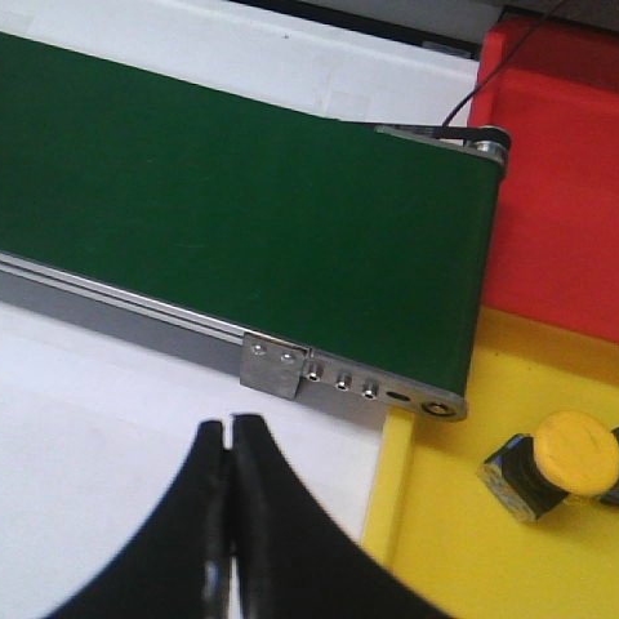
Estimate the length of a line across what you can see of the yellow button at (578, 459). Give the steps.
Actual size ~ 3.7 cm
Endpoints: (578, 412), (578, 494)
Size in pixels = 494 - 412 = 82 px
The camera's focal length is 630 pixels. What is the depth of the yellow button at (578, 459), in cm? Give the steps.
Distance = focal length * actual size / size in pixels = 630 * 3.7 / 82 = 28.4 cm
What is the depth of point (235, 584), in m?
0.24
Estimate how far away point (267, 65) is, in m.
0.51
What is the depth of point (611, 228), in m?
0.43
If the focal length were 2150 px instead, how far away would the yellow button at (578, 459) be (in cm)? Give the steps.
Distance = focal length * actual size / size in pixels = 2150 * 3.7 / 82 = 97.0 cm
